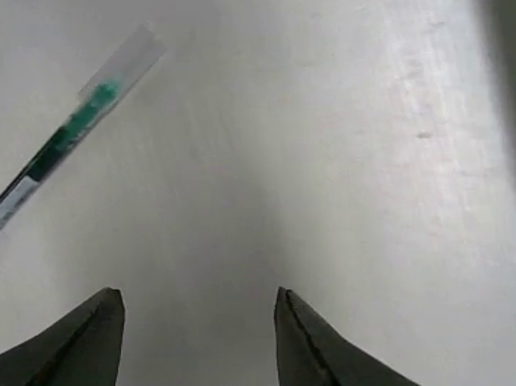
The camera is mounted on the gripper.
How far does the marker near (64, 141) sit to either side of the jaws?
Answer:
left by 6.4 centimeters
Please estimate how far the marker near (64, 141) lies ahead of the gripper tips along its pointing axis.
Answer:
approximately 10.8 centimeters
